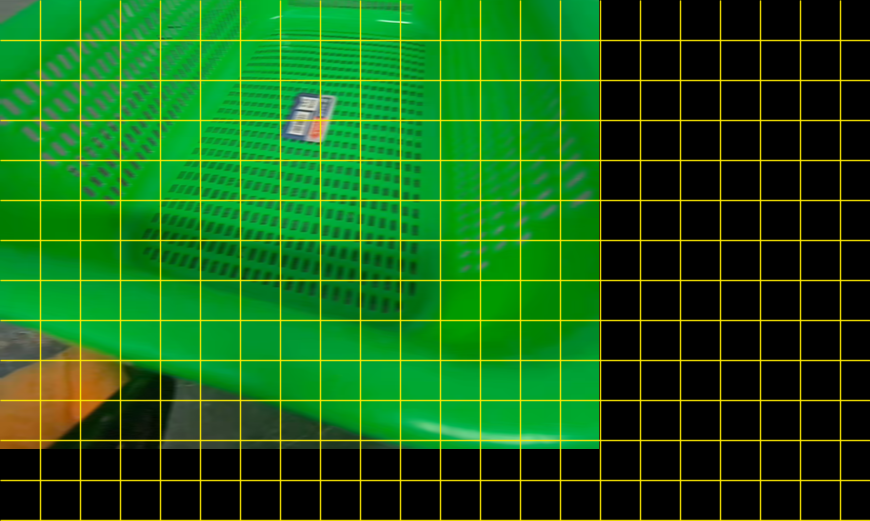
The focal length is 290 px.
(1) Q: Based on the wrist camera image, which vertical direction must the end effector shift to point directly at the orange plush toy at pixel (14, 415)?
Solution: down
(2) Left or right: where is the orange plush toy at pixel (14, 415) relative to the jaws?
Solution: left
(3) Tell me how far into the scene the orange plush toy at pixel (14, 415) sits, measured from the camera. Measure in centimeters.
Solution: 10.3
